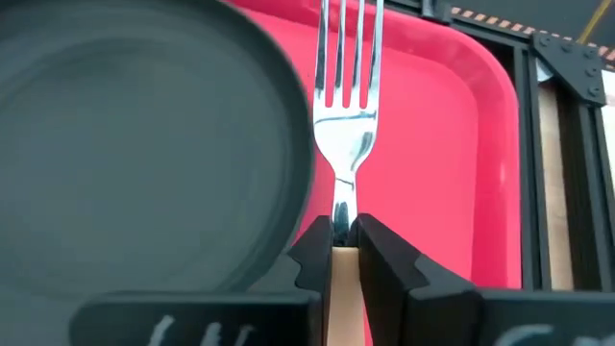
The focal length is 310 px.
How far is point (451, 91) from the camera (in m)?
0.256
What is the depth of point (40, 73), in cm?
20.8
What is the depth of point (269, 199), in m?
0.183
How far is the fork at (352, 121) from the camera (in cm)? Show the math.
Real size: about 2.4 cm
Edges: (313, 120), (377, 123)
Apparent size = sqrt((377 - 313)^2 + (123 - 120)^2) = 64 px
Distance = focal length * real size / apparent size = 310 * 2.4 / 64 = 11.6 cm
